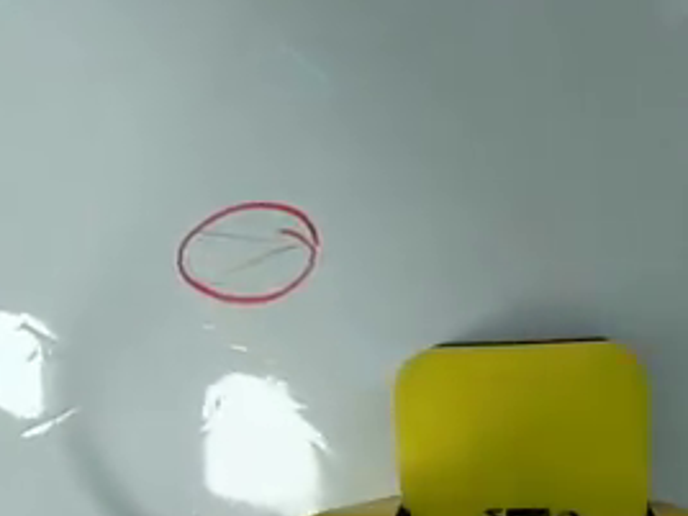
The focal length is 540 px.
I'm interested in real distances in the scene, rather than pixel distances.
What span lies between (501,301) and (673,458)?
5.7cm

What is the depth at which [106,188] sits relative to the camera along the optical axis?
0.566 ft

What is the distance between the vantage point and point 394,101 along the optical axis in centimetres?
13.8

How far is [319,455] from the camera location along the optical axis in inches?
5.30

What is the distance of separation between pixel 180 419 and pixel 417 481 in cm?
8.4

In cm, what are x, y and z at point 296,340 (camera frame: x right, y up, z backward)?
(-1.3, -2.1, -14.0)

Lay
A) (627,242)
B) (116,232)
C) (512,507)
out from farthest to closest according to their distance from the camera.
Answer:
(116,232) > (627,242) > (512,507)

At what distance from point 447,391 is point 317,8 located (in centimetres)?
11.6

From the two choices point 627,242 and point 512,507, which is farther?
point 627,242

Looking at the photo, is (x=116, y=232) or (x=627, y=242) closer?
(x=627, y=242)

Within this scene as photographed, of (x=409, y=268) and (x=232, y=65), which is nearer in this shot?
(x=409, y=268)

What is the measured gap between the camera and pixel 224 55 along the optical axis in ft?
0.529

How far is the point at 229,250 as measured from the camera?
5.92 inches

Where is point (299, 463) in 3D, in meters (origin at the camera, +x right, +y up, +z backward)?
(-0.014, -0.053, -0.137)

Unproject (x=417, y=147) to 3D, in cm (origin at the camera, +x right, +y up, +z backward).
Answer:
(1.8, 2.8, -13.4)

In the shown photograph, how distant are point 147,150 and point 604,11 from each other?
0.143 metres

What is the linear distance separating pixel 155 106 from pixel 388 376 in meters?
0.115

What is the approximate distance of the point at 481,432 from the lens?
9.2cm

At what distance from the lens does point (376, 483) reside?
0.422ft

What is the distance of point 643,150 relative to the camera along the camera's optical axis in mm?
114

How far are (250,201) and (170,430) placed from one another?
71mm

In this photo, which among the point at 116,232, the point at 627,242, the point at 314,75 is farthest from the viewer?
the point at 116,232

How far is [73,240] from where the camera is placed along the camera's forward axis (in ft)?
0.579
